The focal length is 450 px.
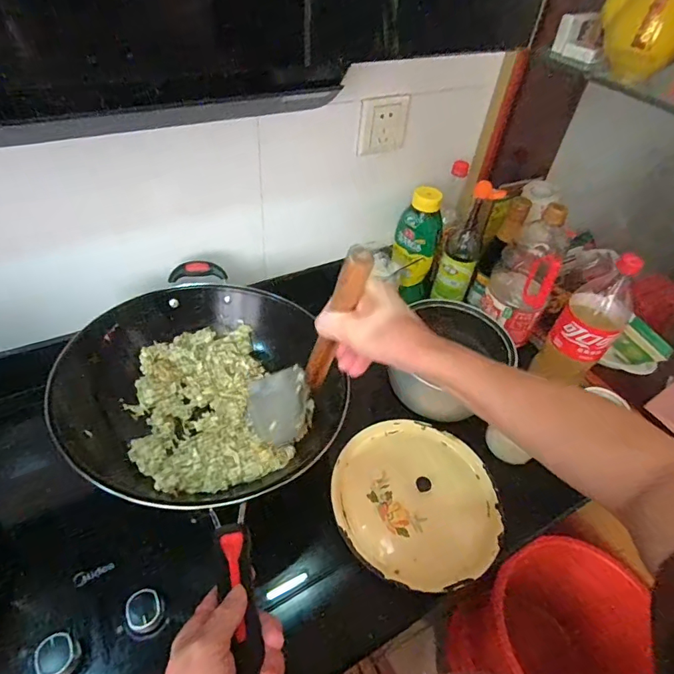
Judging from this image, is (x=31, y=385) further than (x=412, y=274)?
No

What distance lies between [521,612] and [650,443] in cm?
55.7

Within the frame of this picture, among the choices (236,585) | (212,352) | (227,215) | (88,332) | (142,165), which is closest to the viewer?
(236,585)

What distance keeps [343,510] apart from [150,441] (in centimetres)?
28.0

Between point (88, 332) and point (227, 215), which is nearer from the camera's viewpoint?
point (88, 332)

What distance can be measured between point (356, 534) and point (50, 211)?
674 mm

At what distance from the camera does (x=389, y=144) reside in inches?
29.34

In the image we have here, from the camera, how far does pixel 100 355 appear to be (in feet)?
1.997

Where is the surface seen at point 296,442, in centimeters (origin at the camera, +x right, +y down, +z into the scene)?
(-5.4, 14.0, 59.4)

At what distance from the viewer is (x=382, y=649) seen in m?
0.523

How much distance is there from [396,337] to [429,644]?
1.273 feet

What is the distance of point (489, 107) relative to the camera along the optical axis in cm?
79.8

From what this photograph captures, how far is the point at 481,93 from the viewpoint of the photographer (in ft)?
2.598

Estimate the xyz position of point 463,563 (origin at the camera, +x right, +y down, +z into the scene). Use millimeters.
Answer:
(173, 309, 608)

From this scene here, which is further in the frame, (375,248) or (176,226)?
(375,248)

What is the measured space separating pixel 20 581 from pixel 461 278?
820mm

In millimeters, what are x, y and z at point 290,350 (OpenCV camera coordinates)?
(-74, 22, 704)

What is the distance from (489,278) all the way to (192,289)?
55.6cm

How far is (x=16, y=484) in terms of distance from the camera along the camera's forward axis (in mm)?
575

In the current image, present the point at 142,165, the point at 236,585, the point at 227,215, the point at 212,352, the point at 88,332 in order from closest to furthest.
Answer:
the point at 236,585 < the point at 88,332 < the point at 212,352 < the point at 142,165 < the point at 227,215

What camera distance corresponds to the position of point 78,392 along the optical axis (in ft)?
1.885

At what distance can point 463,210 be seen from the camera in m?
0.905

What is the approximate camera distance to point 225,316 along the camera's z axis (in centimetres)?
70.1
